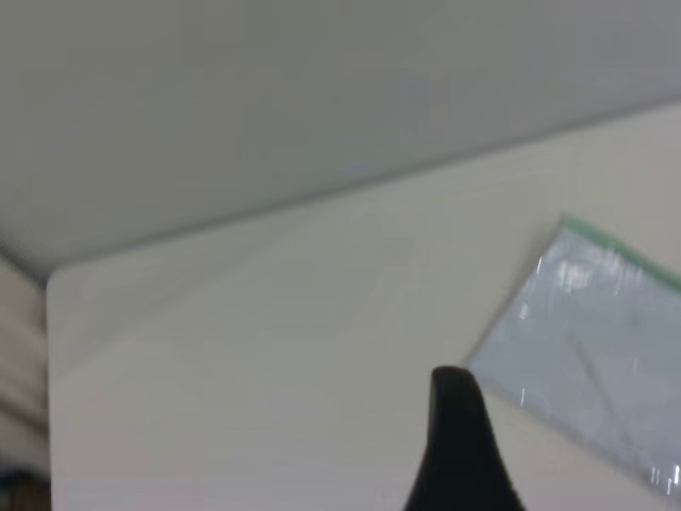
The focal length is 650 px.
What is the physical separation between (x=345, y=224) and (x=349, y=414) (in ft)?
0.82

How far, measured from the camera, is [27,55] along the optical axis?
58.6 centimetres

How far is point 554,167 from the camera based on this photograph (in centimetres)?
85.6

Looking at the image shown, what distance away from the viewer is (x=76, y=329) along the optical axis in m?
0.80

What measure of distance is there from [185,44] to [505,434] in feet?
1.67

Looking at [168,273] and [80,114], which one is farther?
[168,273]

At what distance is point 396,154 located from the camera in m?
0.84

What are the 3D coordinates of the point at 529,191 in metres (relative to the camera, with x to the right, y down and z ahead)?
(0.234, -0.093, 0.843)

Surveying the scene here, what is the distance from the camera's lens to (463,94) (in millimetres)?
781

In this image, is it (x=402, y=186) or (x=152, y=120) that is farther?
(x=402, y=186)

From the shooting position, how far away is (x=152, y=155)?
730mm

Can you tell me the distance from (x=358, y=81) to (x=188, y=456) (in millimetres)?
448

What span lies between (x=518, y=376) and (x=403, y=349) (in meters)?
0.13

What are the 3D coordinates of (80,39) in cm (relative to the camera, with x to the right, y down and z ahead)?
(-23.8, -19.9, 58.7)

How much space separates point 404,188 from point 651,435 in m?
0.41

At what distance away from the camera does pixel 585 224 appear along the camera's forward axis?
0.81m

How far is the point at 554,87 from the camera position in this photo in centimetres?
81.3

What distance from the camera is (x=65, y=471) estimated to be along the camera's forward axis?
28.08 inches

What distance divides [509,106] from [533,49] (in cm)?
8.7

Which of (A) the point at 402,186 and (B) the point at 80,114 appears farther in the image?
(A) the point at 402,186

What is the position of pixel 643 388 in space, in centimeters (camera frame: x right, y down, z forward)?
(31.7, 13.4, 70.6)
